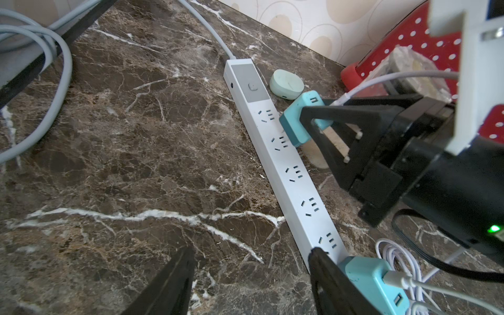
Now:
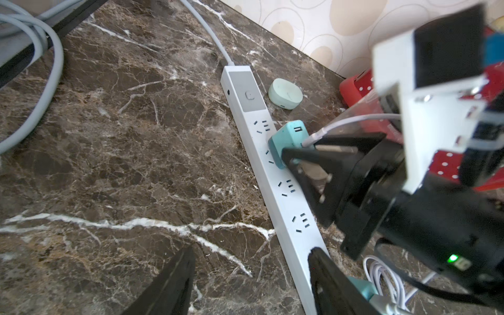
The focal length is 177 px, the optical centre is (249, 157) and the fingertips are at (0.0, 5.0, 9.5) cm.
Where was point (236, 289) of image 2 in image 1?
[249, 275]
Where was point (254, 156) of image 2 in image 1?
[260, 145]
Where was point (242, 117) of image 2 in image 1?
[246, 107]
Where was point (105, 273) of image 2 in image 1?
[121, 262]
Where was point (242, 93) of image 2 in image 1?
[246, 84]
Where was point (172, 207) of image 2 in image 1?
[181, 198]
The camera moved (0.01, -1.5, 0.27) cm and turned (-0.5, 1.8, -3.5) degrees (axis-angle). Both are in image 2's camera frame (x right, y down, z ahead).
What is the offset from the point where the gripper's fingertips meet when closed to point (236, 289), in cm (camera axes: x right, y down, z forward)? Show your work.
Match in image 1: (249, 275)
Lens distortion: small
Without the rotation = (249, 275) rotated by (0.5, -1.8, 3.5) degrees = (236, 273)
Shift in y = 273 - 289 = -16 px
Pixels from centre = 273 - 157 = 116 px
Depth = (focal length × move down - pixels from centre × move ahead) / shift = (177 × (-1.5) - 116 × 0.27) / (-16) = (-265.5 - 31.32) / (-16) = -296.82 / (-16) = 18.6 cm
Right of the camera ≈ -1.4 cm
Down from the camera ≈ 13.1 cm
Offset = (right, down, depth) - fingertips = (-1.4, 13.1, 18.6) - (0.0, 5.0, 9.5) = (-1.4, 8.1, 9.1) cm
Between the fingers? no
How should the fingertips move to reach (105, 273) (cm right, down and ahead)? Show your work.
Match in image 1: (121, 262)
Lens distortion: small
Without the rotation = (121, 262) rotated by (0.5, -1.8, 3.5) degrees = (107, 254)
Shift in y = 254 - 273 = -19 px
Pixels from centre = 254 - 157 = 97 px
Depth = (focal length × move down - pixels from centre × move ahead) / shift = (177 × (-1.5) - 97 × 0.27) / (-19) = (-265.5 - 26.19) / (-19) = -291.69 / (-19) = 15.4 cm
Right of the camera ≈ -12.6 cm
Down from the camera ≈ 9.6 cm
Offset = (right, down, depth) - fingertips = (-12.6, 9.6, 15.4) - (0.0, 5.0, 9.5) = (-12.6, 4.6, 5.9) cm
Between the fingers? no
